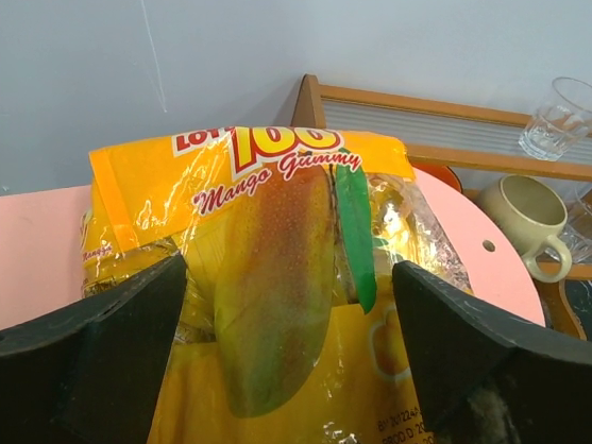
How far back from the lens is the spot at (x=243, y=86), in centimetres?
I'd say 44.2 centimetres.
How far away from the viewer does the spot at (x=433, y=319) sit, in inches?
That's 4.4 inches.
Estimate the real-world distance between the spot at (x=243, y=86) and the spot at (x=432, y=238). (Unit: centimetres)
It's about 33.9 centimetres.
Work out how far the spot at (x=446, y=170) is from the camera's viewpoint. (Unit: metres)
Maybe 0.478 metres.
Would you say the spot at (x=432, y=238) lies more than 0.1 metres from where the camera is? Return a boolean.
True
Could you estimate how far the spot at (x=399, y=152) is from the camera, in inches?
Roughly 6.8 inches from the viewpoint.
